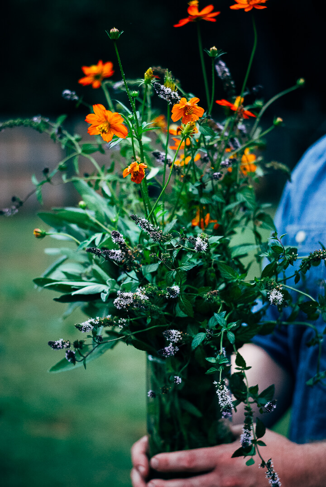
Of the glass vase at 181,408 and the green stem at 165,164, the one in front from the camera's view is the green stem.
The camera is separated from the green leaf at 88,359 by 0.763 m.
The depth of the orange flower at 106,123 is 0.659 m.
